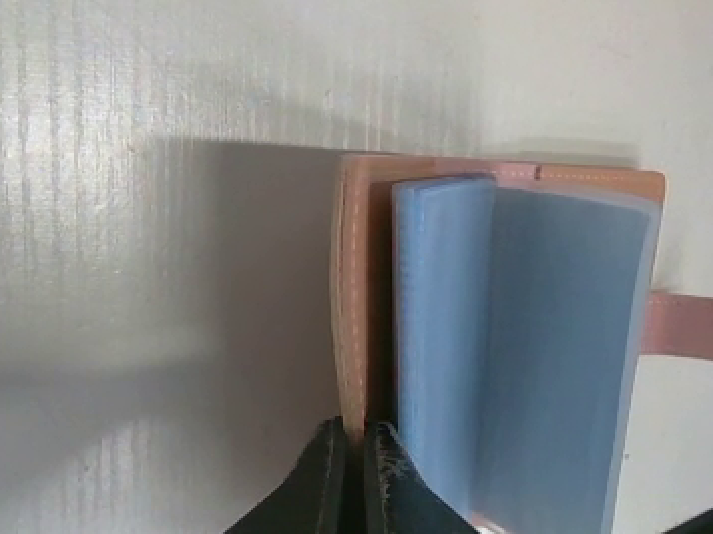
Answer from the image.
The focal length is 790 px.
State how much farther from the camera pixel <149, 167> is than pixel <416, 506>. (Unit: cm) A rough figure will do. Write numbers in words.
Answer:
five centimetres
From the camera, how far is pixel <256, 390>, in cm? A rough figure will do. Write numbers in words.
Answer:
seventeen centimetres
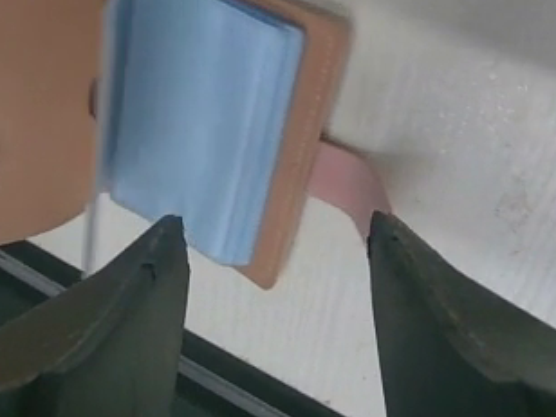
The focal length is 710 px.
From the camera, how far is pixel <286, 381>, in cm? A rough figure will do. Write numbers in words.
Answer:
twenty-nine centimetres
